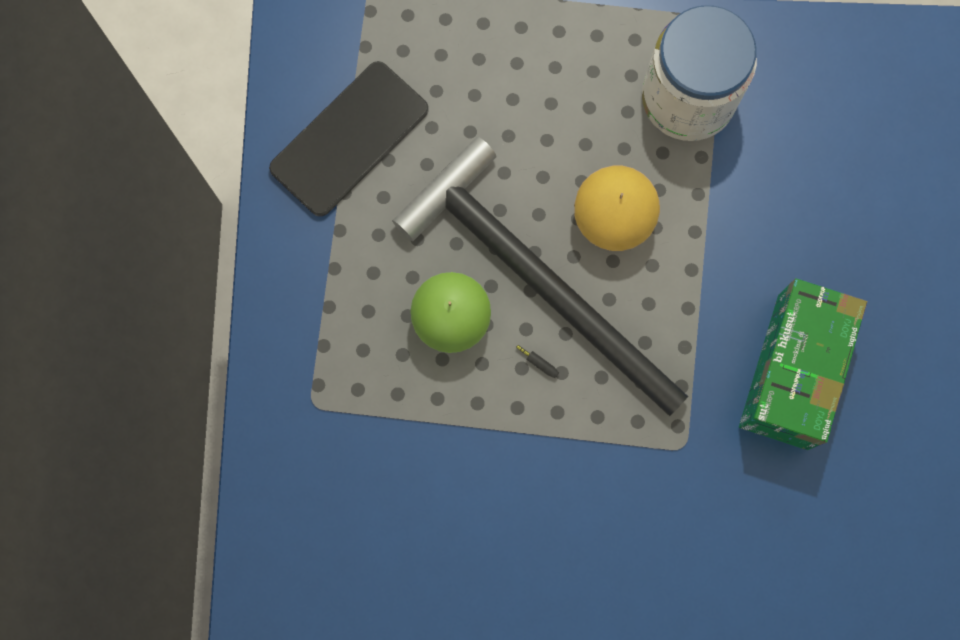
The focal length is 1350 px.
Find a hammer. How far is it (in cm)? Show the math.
Position in the image: (530, 269)
Endpoints: (434, 178), (670, 414)
Span in the image = √((670 - 434)² + (414 - 178)²) = 334 px
Actual span ≈ 30.0 cm
Depth = focal length · actual span / span in the image = 1350 · 30.0 / 334 = 121.3 cm
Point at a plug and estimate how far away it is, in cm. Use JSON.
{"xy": [540, 362], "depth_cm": 120.4}
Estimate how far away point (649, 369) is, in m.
1.188
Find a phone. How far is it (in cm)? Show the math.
Position in the image: (349, 138)
Endpoints: (292, 194), (405, 82)
Span in the image = √((405 - 292)² + (194 - 82)²) = 159 px
Actual span ≈ 14.9 cm
Depth = focal length · actual span / span in the image = 1350 · 14.9 / 159 = 126.5 cm
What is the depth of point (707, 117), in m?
1.186
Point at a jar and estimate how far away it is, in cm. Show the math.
Position in the image: (699, 72)
Endpoints: (654, 50), (743, 95)
Span in the image = √((743 - 654)² + (95 - 50)²) = 100 px
Actual span ≈ 8.5 cm
Depth = focal length · actual span / span in the image = 1350 · 8.5 / 100 = 114.8 cm
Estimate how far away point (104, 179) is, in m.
1.464
